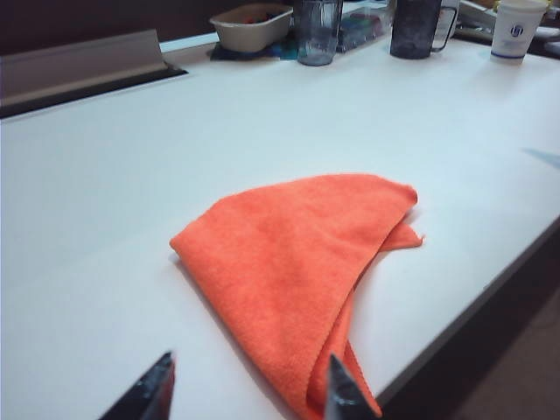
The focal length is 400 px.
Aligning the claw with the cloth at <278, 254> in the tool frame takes 0.001 metres to the right and 0.084 metres down.
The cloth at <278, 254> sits 0.187 metres from the gripper's fingertips.
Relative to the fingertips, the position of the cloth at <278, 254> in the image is higher.
